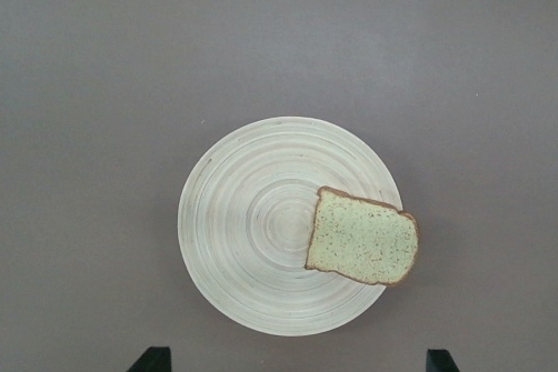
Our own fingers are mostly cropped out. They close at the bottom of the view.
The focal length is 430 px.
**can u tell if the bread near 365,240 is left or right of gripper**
right

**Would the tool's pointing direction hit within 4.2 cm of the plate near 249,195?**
no

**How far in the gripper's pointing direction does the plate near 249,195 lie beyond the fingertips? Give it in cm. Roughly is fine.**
approx. 43 cm

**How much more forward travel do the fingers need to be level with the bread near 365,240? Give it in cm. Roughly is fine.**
approx. 40 cm

